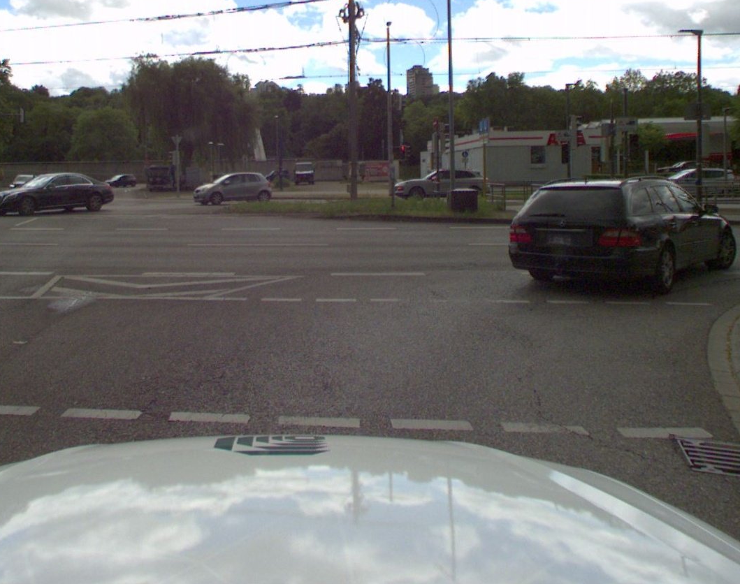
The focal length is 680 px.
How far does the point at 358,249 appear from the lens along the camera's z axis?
1389 centimetres

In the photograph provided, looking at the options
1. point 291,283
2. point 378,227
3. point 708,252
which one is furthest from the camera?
point 378,227

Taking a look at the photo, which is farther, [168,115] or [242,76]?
[242,76]

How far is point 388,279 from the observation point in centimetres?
1036

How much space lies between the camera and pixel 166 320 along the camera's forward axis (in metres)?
7.17

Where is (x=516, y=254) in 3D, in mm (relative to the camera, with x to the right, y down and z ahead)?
(1873, -529, 9484)

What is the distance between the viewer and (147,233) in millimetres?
16351

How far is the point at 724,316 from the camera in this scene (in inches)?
323

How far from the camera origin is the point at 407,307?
8.34 meters

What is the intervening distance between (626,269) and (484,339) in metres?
2.86

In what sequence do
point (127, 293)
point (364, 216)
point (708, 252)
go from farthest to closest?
point (364, 216) > point (708, 252) > point (127, 293)

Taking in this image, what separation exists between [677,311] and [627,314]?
686 mm

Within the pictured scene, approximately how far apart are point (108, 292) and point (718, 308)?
7.48m

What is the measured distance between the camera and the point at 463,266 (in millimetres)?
11859

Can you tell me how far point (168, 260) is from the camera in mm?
12032

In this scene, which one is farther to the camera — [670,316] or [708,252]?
[708,252]

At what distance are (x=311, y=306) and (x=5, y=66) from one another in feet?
221

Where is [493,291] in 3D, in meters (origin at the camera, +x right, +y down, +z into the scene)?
(1.56, -0.05, 9.44)

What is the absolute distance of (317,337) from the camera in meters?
6.69

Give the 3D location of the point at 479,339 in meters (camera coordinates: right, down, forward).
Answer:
(0.98, 0.41, 6.87)

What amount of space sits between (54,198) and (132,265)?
47.4 ft

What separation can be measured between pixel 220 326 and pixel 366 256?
6198 millimetres

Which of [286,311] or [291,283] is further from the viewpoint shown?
[291,283]
